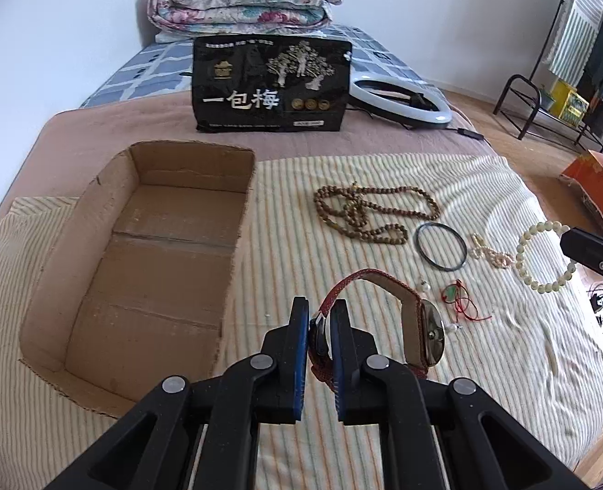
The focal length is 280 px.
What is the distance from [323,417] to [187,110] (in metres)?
0.495

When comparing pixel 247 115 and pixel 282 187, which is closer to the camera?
pixel 282 187

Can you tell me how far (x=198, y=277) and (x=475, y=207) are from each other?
37.3 centimetres

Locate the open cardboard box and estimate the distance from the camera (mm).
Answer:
[132, 267], 246 mm

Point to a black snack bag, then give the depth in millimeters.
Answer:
(270, 84), 363 millimeters

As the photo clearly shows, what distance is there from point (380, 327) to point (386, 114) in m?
0.383

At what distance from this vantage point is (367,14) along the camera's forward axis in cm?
118.4

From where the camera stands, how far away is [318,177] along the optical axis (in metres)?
0.348

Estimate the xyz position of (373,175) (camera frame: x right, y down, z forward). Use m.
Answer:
(0.095, -0.093, 0.362)

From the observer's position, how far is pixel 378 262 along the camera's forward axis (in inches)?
11.05

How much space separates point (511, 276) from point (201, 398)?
372mm

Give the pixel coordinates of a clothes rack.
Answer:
(591, 61)

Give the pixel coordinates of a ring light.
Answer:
[401,100]

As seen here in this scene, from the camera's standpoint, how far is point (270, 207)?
31.3 centimetres

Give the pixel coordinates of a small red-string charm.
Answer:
(456, 297)

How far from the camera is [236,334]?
226 millimetres

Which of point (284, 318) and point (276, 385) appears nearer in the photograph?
point (276, 385)

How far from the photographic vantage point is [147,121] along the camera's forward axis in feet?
1.351

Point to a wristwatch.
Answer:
(426, 336)

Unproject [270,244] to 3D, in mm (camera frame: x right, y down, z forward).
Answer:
(-31, -1, 283)

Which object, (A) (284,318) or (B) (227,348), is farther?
(A) (284,318)

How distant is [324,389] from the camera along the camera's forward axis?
20.6cm

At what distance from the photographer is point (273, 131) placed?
416mm
